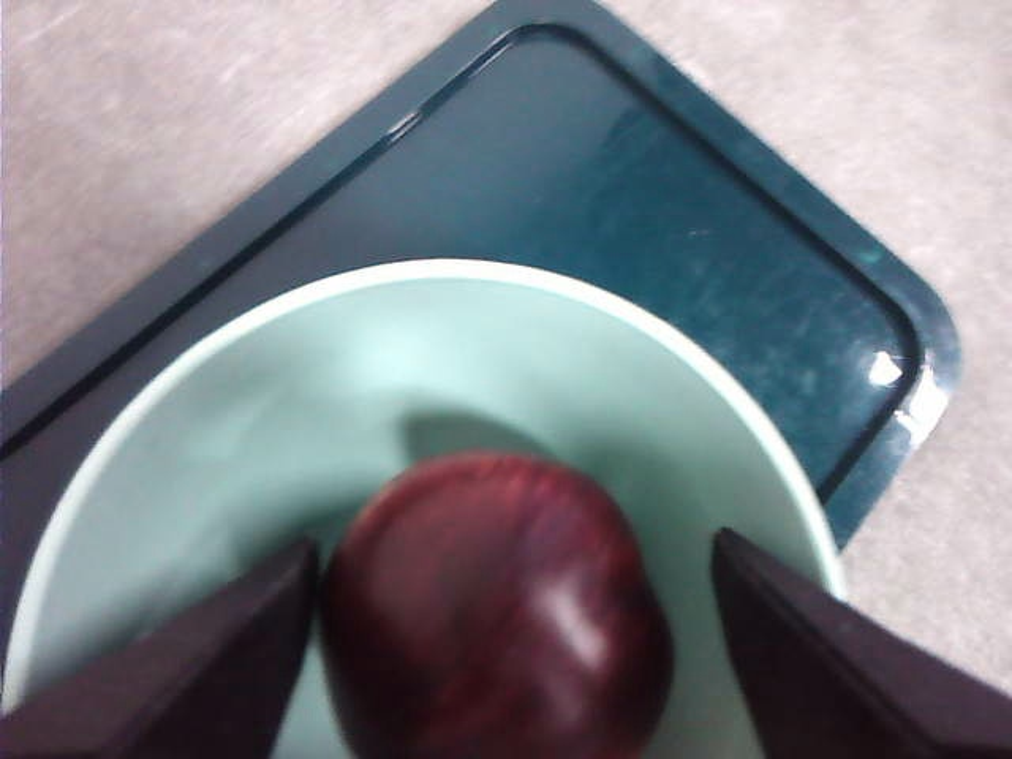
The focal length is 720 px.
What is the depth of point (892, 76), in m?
0.23
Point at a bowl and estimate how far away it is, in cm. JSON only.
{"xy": [239, 429], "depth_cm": 13.1}
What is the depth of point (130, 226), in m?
0.18
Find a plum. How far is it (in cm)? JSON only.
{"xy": [498, 619], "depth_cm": 10.1}
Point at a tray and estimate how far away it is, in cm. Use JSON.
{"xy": [664, 176], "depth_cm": 19.9}
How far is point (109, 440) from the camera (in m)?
0.11
